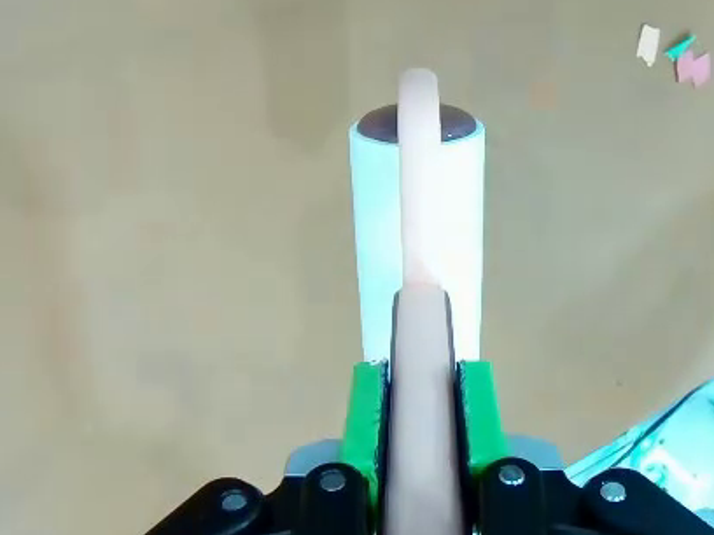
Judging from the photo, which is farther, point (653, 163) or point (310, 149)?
point (653, 163)

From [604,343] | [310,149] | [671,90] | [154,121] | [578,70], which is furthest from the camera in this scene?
[604,343]

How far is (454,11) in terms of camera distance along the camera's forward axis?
0.35 m

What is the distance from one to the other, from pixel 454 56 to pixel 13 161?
256 mm

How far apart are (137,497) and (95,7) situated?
1.024ft

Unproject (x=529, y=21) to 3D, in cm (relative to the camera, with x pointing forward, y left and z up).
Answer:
(37.1, -10.8, 15.6)

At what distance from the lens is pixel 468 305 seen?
17.8cm

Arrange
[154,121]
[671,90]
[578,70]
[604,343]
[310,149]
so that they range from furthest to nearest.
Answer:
[604,343]
[671,90]
[578,70]
[310,149]
[154,121]

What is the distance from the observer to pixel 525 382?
20.41 inches

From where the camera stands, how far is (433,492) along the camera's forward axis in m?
0.12

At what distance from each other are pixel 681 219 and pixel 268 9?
1.354 ft

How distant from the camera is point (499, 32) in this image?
1.205 feet

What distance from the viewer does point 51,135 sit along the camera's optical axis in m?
0.29

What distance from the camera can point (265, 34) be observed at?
12.42 inches

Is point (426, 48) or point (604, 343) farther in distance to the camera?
point (604, 343)

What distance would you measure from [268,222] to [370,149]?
198mm

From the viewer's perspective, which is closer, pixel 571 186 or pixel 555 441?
pixel 571 186

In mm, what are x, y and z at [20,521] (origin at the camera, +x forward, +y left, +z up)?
(371, 234, -176)

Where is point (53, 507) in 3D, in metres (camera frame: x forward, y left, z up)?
(0.378, 0.208, -0.164)

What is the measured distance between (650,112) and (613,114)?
0.04m

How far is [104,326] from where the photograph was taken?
0.34m

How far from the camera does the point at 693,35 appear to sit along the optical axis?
1.420 ft

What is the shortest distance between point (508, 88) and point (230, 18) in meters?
0.18
